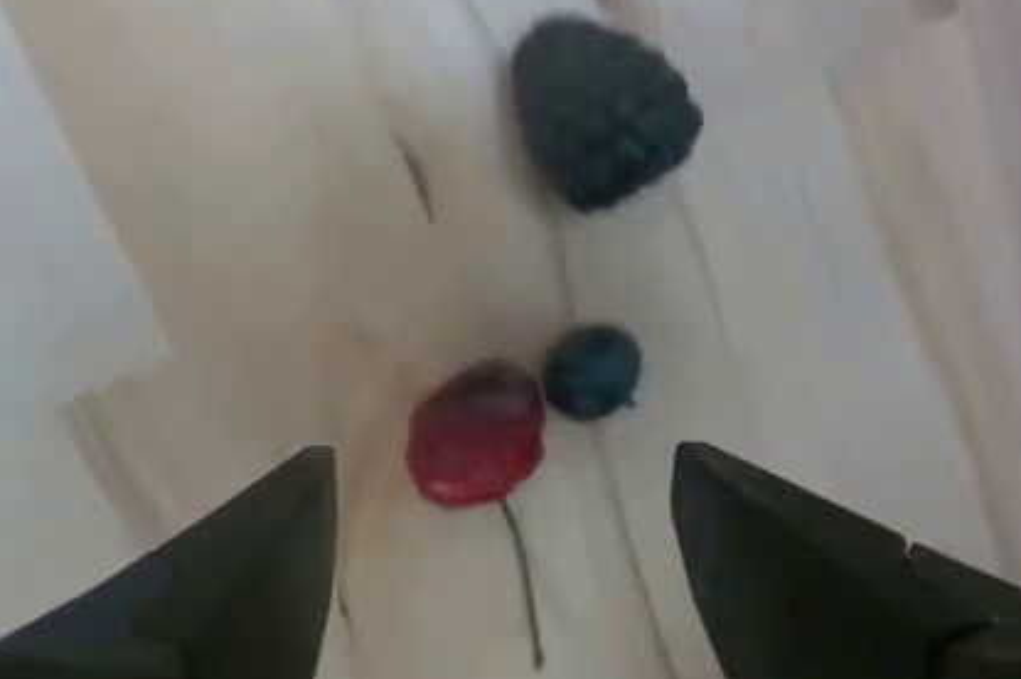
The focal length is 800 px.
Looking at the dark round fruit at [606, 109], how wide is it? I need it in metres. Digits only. 0.021
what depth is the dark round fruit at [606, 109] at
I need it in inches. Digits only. 4.2
